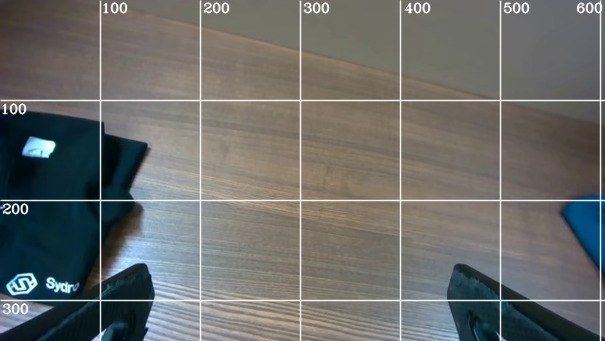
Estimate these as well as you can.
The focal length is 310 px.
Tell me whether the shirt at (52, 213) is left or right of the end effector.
Should be left.

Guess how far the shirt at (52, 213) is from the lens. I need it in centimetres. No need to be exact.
The depth is 35 centimetres.

